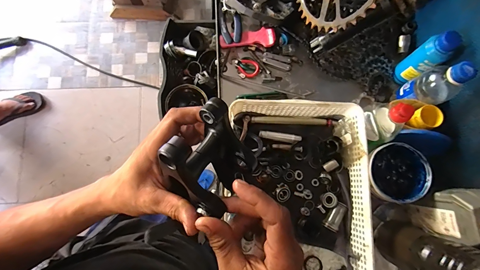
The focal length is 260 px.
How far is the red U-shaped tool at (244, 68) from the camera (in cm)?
56.8
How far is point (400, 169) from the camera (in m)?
0.448
